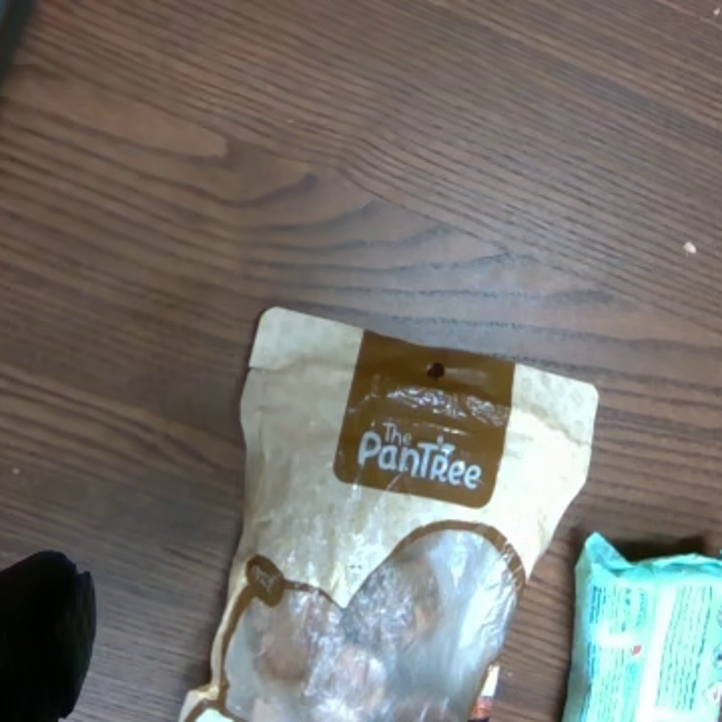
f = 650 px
The left-right offset of the Pantree pouch at (420, 444) with respect to the end effector is 1.0cm to the right.
Taken left-right from the claw, the packet at (656, 604) is located 11.6cm to the right.
Projected onto the approach axis, the distance from the fingertips to the packet at (656, 604) comes to 14.2cm.
The remaining forward travel before the fingers are even with the Pantree pouch at (420, 444) is 15.7cm.
